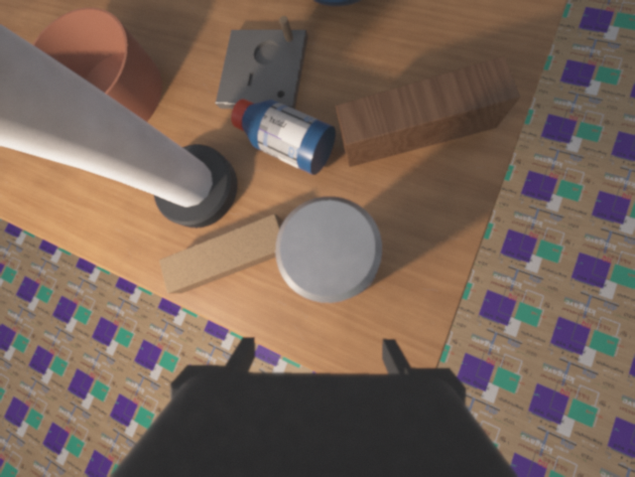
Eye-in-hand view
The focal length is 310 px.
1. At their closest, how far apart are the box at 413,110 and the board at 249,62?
59 millimetres
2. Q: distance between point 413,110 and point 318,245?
160 millimetres
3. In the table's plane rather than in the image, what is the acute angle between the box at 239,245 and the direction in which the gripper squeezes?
20°
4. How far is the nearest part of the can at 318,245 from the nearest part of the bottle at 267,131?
57 millimetres
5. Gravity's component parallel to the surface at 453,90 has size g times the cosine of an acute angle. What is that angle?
90°
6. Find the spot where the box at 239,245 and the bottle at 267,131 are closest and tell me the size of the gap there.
51 millimetres
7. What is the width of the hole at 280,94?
9 millimetres
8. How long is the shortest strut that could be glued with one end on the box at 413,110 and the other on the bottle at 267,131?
5 millimetres
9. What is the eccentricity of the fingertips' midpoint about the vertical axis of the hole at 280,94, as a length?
245 millimetres
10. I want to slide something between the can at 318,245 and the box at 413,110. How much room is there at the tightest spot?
66 millimetres
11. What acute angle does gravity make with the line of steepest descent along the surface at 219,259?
90°
